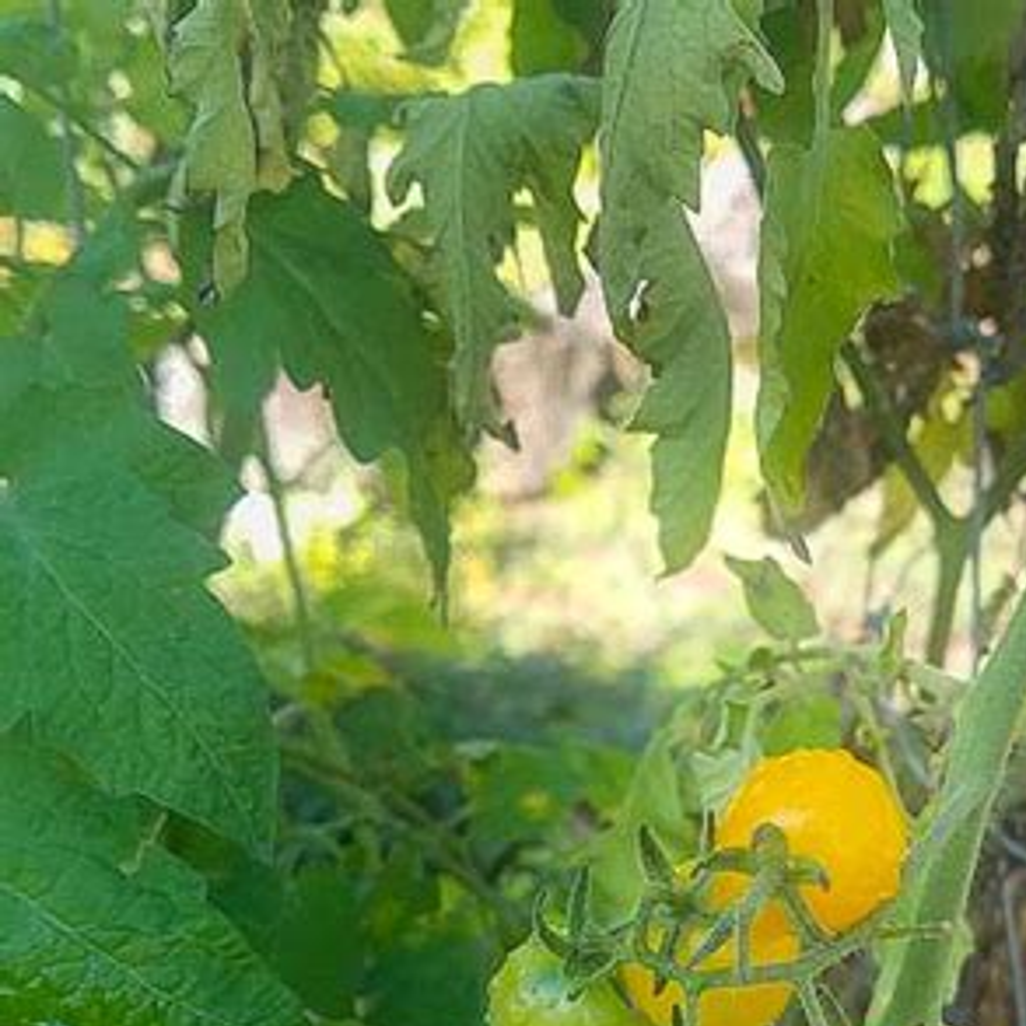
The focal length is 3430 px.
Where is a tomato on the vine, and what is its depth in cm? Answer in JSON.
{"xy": [828, 828], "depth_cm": 45.7}
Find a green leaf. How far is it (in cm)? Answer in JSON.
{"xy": [334, 341], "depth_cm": 57.6}
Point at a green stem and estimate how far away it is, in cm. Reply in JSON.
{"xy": [1017, 681], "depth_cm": 46.7}
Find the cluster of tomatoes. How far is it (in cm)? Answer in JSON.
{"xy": [733, 1010], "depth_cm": 45.6}
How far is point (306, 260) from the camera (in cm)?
57.7
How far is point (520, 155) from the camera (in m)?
0.491
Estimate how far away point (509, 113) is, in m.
0.492
